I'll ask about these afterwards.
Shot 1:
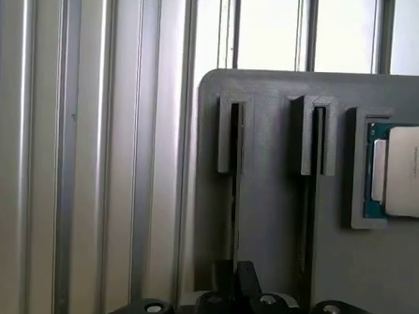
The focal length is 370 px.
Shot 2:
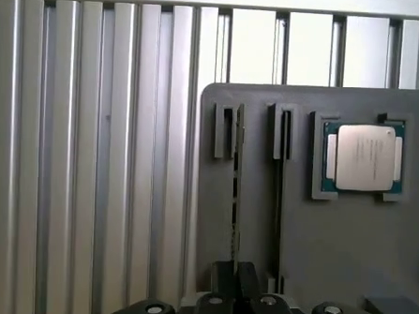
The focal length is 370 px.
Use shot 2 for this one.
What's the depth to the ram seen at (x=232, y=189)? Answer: It's about 9.9 inches away.
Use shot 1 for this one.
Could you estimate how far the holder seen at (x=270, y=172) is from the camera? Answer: About 7.2 inches from the camera.
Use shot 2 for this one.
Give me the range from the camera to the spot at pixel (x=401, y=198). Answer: That's 9.5 inches.
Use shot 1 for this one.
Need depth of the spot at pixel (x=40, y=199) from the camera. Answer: About 7.4 inches.
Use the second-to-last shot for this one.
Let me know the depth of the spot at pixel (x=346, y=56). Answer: The camera is 7.5 inches from the spot at pixel (x=346, y=56).
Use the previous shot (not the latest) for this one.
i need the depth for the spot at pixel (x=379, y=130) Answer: Close to 6.8 inches.
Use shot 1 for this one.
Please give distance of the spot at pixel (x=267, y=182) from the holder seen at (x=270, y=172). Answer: About 0.2 inches, straight-line.
